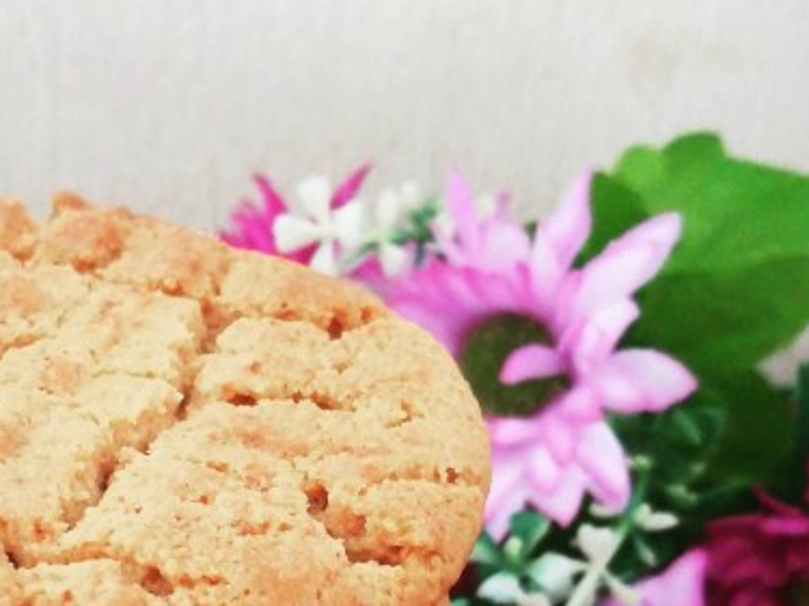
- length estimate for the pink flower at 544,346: 4.4 cm
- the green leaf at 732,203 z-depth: 30.4 cm
